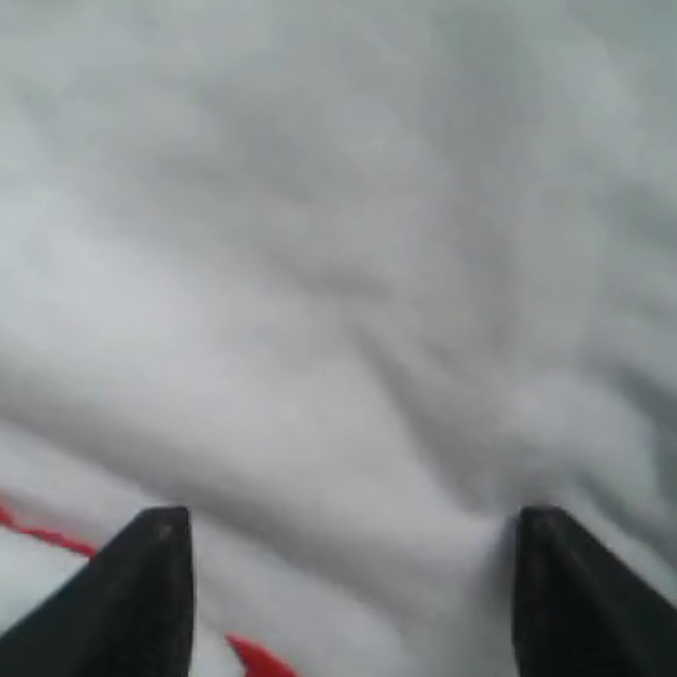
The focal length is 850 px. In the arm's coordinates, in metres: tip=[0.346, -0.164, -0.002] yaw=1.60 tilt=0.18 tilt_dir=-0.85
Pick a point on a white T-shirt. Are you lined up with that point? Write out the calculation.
White T-shirt: pixel (370, 227)
Where the gripper would land: (372, 506)
Offset right in the image ≈ -0.001 m
Offset up in the image ≈ 0.045 m
Image right, in the arm's axes = (cos(yaw), sin(yaw)) = (cos(1.60), sin(1.60)) = (-0.029, 1.000)
Image up, in the arm's axes = (-sin(yaw), cos(yaw)) = (-1.000, -0.029)
Move = offset right × image right + offset up × image up = -0.001 × (-0.029, 1.000) + 0.045 × (-1.000, -0.029) = (-0.045, -0.002) m
Goal = tip + move = (0.346, -0.164) + (-0.045, -0.002) = (0.301, -0.166) m
Distance to move = √((-0.045)² + (-0.002)²) = 0.045 m
Lined up (within 0.02 m)? 0.045 ≥ 0.02, so no
